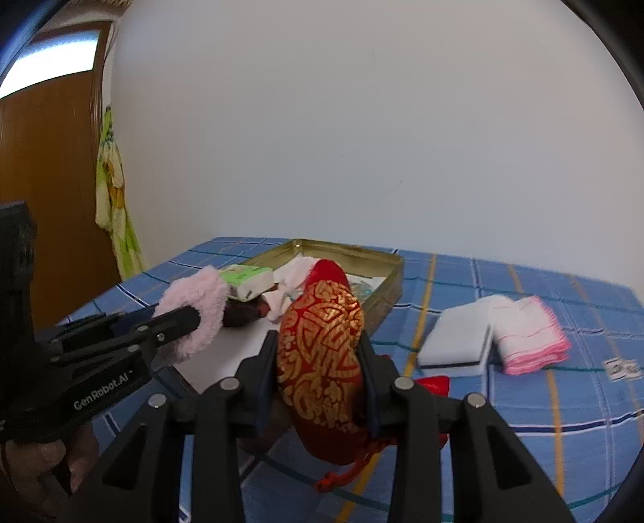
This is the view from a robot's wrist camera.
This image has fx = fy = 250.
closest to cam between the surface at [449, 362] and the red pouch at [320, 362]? red pouch at [320, 362]
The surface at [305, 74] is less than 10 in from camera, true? No.
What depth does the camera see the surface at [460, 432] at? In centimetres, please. 5.0
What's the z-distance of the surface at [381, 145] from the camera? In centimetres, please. 35.9
